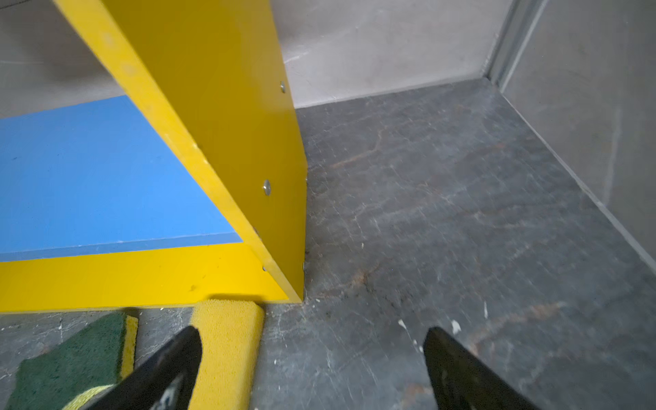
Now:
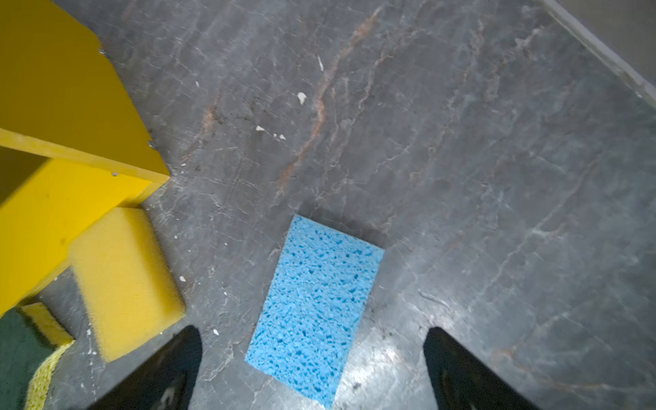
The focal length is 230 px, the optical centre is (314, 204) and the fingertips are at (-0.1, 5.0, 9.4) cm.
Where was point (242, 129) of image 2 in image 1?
[385, 312]
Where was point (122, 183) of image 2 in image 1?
[264, 280]
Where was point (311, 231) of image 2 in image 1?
out of view
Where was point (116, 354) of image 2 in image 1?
out of view
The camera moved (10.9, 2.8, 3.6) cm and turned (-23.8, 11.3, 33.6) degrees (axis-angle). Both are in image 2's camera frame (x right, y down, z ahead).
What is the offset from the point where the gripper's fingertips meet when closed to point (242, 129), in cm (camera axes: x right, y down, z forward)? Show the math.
Same point in image 1: (385, 312)
Lens distortion: small
Corrected for the turn = (385, 312) rotated by (23.8, -11.3, -33.6) degrees = (353, 174)
Parallax in x = 353 - 242 = 111 px
Pixels from centre = 353 - 314 = 39 px
Depth = (focal length · move right - pixels from centre · move ahead) / parallax = (230 · 10.9 - 39 · 3.6) / 111 = (2507 - 140.4) / 111 = 2366.6 / 111 = 21.3 cm
Right of the camera ≈ -6.7 cm
Down from the camera ≈ -6.5 cm
From the fingertips = (right, down, depth) - fingertips = (-6.7, -6.5, 21.3) - (-0.1, 5.0, 9.4) = (-6.6, -11.5, 11.9) cm
Would closing now pinch that exact spot? no
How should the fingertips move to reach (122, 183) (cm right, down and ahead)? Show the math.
Same point in image 1: (264, 280)
Lens distortion: small
Corrected for the turn = (264, 280) rotated by (23.8, -11.3, -33.6) degrees = (245, 215)
Parallax in x = 245 - 122 = 123 px
Pixels from centre = 245 - 314 = -69 px
Depth = (focal length · move right - pixels from centre · move ahead) / parallax = (230 · 10.9 - (-69) · 3.6) / 123 = (2507 - (-248.4)) / 123 = 2755.4 / 123 = 22.4 cm
Right of the camera = (x - centre x) · depth / focal length = (122 - 314) · 22.4 / 230 = -18.7 cm
Down from the camera = (y - centre y) · depth / focal length = (183 - 204) · 22.4 / 230 = -2.0 cm
From the fingertips = (right, down, depth) - fingertips = (-18.7, -2.0, 22.4) - (-0.1, 5.0, 9.4) = (-18.6, -7.0, 13.0) cm
Would closing now pinch that exact spot? no
